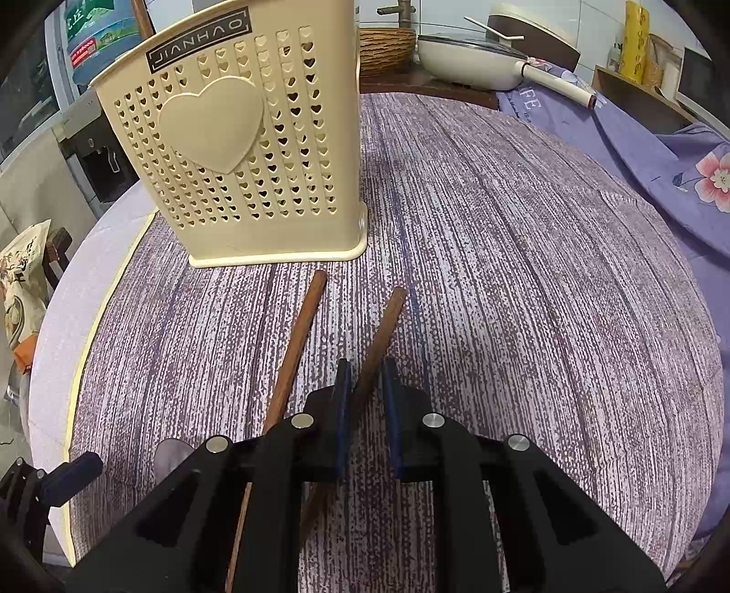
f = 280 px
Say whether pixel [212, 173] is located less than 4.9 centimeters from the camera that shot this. Nope.
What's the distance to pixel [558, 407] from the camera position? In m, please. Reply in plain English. Seen from the camera, pixel [558, 407] lies at a depth of 0.108 meters.
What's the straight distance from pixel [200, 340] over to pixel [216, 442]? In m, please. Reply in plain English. The actual distance between pixel [200, 340] and pixel [216, 442] is close to 0.097 meters.
